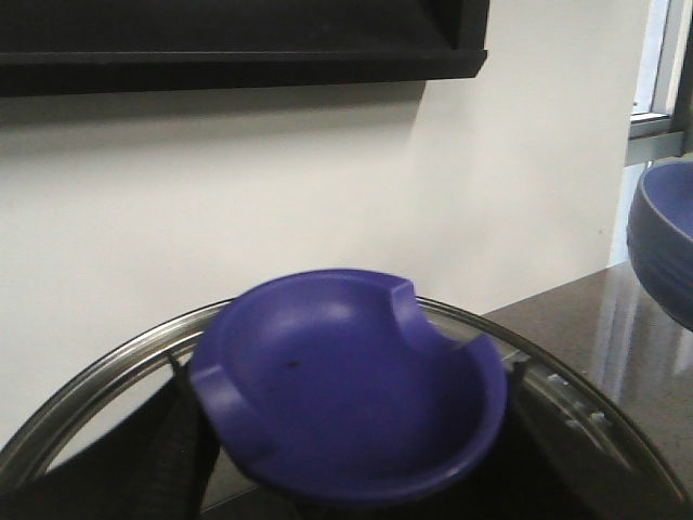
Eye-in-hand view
Of the spot at pixel (x=136, y=96) and the spot at pixel (x=575, y=225), which is a longer way from the camera? Tell me briefly. -> The farther one is the spot at pixel (x=575, y=225).
For the spot at pixel (x=169, y=445) and the spot at pixel (x=643, y=42), which is farther from the camera? Tell me briefly. -> The spot at pixel (x=643, y=42) lies farther out.
how much deeper in the frame is the spot at pixel (x=187, y=172) than the spot at pixel (x=129, y=74)
Use m. A rough figure will do. Tell me briefly. -> I'd say 0.11m.
I want to know how far the spot at pixel (x=482, y=411) is from the camera. Use m. A rough figure will do. Tell me briefly. -> 0.10m.
how far apart the spot at pixel (x=575, y=225) and the spot at pixel (x=187, y=172)
Use m. A rough figure will do. Tell me briefly. -> Somewhere around 0.55m.
The spot at pixel (x=169, y=445) from the spot at pixel (x=129, y=74), distance (m)? A rough figure will do. Tell me briefly. -> Estimated: 0.27m.
